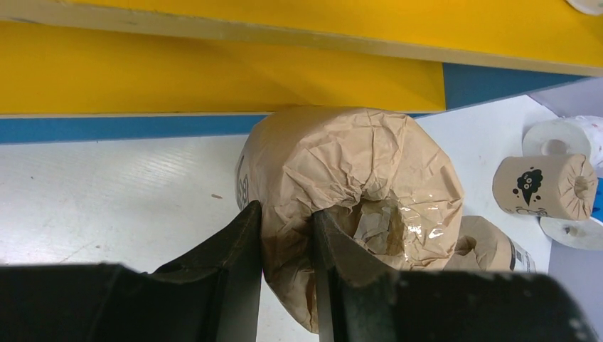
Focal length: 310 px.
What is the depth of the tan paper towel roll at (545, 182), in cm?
51.1
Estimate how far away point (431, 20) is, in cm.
11.6
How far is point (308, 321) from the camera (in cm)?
12.9
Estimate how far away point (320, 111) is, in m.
0.148
